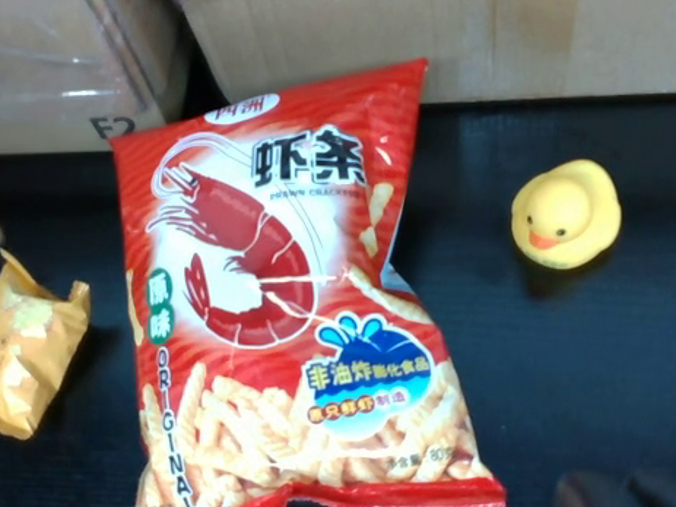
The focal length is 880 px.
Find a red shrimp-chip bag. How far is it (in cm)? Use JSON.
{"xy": [298, 380], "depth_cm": 35.5}
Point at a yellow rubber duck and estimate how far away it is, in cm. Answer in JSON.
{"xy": [567, 209], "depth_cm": 39.3}
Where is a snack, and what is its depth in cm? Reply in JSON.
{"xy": [6, 373], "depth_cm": 42.7}
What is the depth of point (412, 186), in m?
0.461
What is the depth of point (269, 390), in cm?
35.7
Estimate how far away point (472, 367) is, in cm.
40.8
